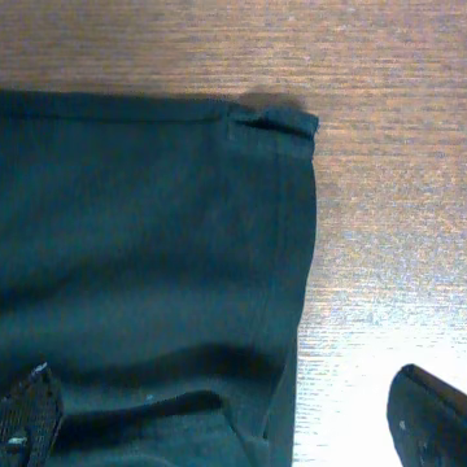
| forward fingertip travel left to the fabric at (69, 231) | 0.127 metres |
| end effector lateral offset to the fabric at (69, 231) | left by 0.081 metres |
